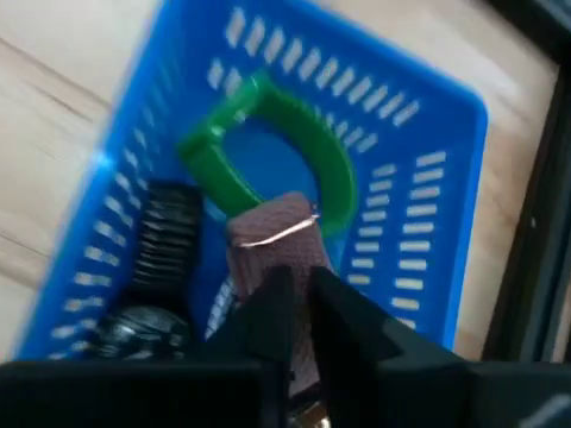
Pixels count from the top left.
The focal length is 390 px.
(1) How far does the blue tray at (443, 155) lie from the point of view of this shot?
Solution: 6.0 inches
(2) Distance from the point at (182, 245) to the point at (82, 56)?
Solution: 3.5 inches
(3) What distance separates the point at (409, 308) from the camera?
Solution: 5.5 inches
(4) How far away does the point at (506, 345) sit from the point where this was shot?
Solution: 7.7 inches
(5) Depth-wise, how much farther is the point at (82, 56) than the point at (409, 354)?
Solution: 3.6 inches
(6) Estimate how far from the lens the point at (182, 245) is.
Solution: 5.4 inches
